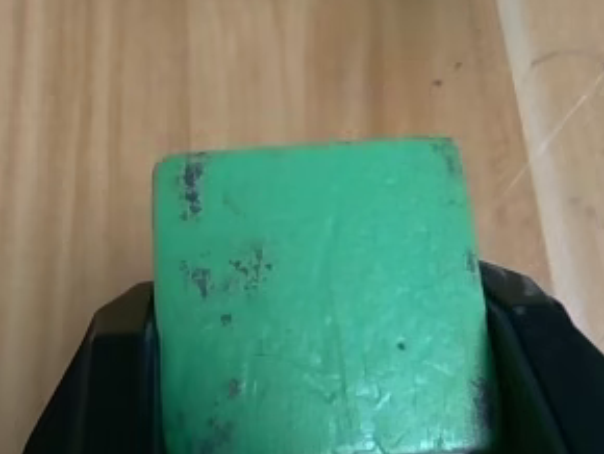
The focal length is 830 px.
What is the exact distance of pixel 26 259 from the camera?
0.626 feet

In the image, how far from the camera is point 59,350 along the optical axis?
183 millimetres

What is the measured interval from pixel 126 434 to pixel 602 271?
146 millimetres

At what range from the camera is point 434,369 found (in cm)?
10.4

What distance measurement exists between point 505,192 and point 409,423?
117 mm

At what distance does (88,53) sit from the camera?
21.5 cm

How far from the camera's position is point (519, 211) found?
207 mm

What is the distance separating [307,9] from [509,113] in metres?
0.059

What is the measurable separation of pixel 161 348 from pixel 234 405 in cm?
1.2

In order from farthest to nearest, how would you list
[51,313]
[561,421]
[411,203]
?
[51,313], [411,203], [561,421]

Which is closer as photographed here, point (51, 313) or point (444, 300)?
point (444, 300)

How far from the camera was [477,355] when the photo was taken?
0.345 feet

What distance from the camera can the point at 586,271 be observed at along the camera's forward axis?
20.3cm

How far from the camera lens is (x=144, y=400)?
3.64 inches

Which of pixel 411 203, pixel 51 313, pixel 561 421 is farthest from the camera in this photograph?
pixel 51 313

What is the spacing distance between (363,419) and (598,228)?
12.5cm

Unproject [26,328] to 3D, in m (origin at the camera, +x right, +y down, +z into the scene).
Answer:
(-0.064, 0.023, 0.184)

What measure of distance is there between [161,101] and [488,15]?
0.294ft

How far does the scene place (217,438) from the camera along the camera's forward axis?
0.100 metres

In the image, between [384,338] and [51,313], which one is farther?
[51,313]

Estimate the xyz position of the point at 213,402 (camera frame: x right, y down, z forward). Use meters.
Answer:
(-0.011, 0.022, 0.102)

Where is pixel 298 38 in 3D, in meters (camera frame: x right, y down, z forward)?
(-0.001, -0.050, 0.222)

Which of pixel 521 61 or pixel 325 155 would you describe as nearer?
pixel 325 155
